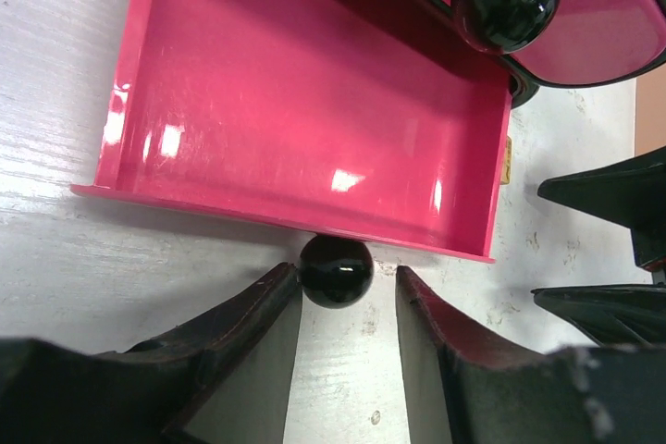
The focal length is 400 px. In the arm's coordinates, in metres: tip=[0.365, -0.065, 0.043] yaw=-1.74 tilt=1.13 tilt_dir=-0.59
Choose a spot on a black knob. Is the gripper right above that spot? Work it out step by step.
Black knob: pixel (336, 259)
Spot straight below the gripper: (345, 272)
Error right in the picture ≈ -0.004 m
Error up in the picture ≈ 0.004 m
Picture right, in the arm's axes = (cos(yaw), sin(yaw)) = (cos(-1.74), sin(-1.74)) = (-0.168, -0.986)
Picture up, in the arm's axes = (-sin(yaw), cos(yaw)) = (0.986, -0.168)
Move = error right * picture right + error up * picture up = -0.004 * (-0.168, -0.986) + 0.004 * (0.986, -0.168) = (0.005, 0.003) m
Goal = tip + move = (0.365, -0.065) + (0.005, 0.003) = (0.370, -0.062) m
Distance to move = sqrt(0.005^2 + 0.003^2) = 0.006 m
Lined up (within 0.02 m)? 0.006 < 0.02, so yes
